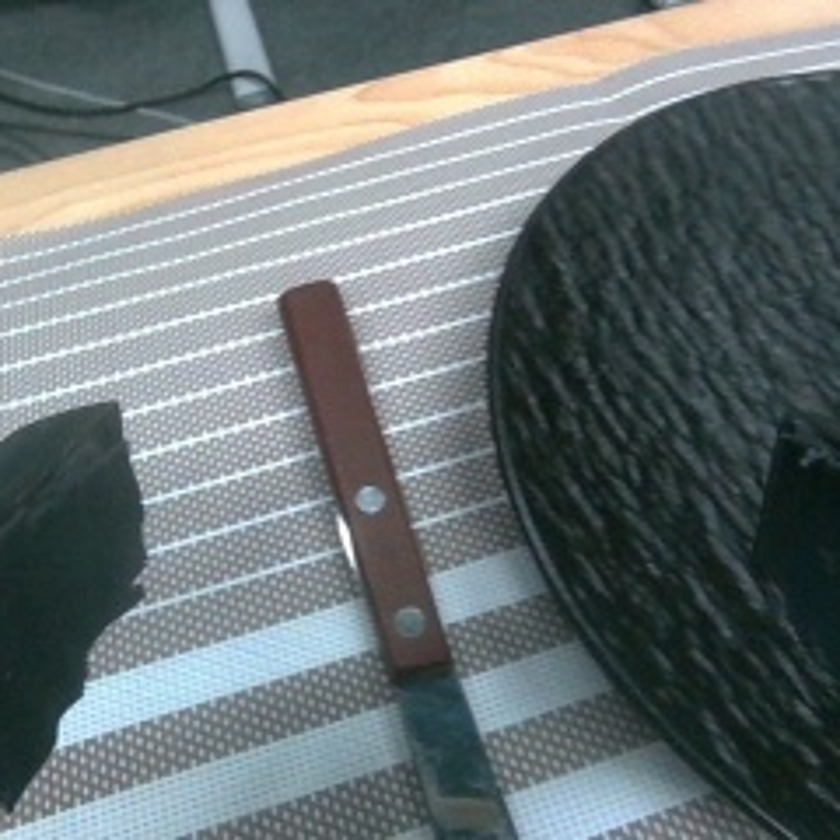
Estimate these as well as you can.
Find the true width of the brown riveted handle.
=> 0.014 metres
distance camera the knife
=> 0.139 metres
